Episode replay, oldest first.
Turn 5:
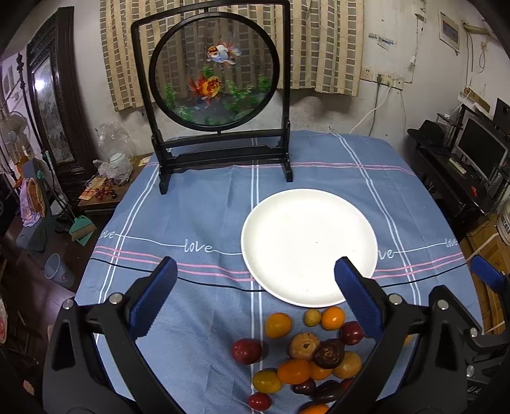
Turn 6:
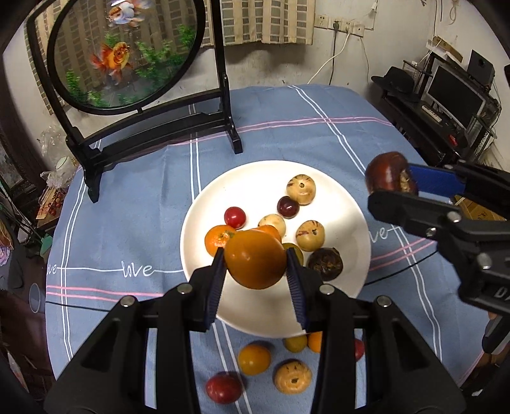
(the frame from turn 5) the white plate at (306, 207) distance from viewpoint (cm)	41.3
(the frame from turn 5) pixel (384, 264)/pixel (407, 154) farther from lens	pixel (407, 154)
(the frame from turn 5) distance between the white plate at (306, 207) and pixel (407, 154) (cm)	135.5
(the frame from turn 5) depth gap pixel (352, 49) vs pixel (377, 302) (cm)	59.3
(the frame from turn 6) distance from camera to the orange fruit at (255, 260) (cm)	10.0
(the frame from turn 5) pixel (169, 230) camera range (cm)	39.5
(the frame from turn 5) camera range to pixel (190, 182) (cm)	50.6
